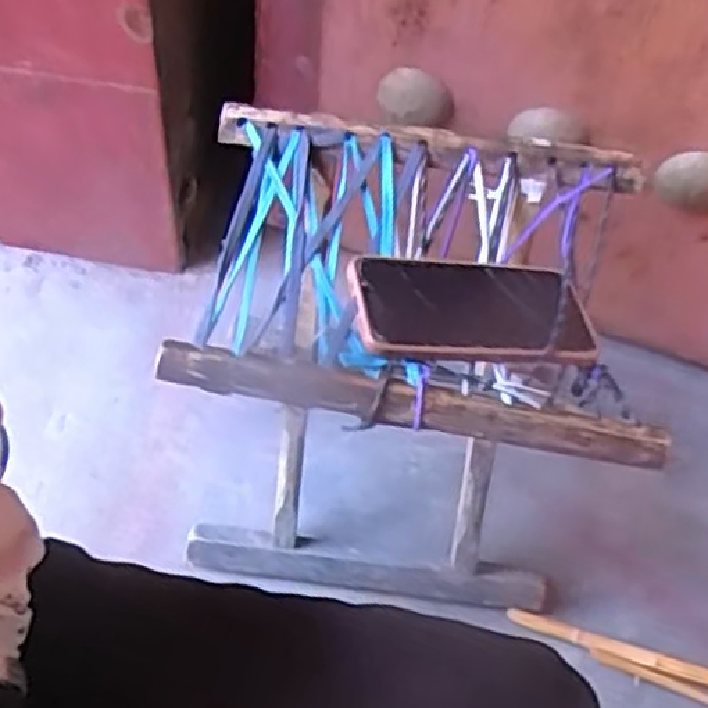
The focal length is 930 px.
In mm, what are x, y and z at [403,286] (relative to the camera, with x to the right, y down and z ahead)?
(33, -45, 621)

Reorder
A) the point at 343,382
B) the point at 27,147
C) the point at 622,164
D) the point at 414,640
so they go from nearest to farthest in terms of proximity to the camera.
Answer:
the point at 414,640 → the point at 343,382 → the point at 622,164 → the point at 27,147

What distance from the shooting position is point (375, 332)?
1.959 feet

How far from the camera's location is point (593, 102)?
731mm

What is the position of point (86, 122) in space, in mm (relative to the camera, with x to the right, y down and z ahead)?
(-242, -209, 826)

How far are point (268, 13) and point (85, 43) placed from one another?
6.08 inches

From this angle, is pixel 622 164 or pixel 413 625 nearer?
pixel 413 625

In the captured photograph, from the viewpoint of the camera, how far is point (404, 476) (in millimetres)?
901

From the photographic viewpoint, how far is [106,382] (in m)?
0.924

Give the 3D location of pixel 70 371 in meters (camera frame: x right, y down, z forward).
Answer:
(-0.283, 0.017, 0.924)

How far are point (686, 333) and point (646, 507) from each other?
17.1 cm

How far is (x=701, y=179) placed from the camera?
2.480 ft

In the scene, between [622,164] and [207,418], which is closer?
[622,164]

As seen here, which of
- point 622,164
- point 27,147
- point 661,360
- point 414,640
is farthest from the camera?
point 661,360

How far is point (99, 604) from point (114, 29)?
19.24 inches

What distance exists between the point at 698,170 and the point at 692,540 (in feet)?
1.147

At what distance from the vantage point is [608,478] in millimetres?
905

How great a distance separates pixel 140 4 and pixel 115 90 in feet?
0.329

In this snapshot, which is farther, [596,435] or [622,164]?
[622,164]

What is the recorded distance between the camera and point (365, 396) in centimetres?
56.5

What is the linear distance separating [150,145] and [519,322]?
16.10 inches

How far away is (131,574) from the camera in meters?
0.409

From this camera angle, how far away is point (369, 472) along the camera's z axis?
0.899 m
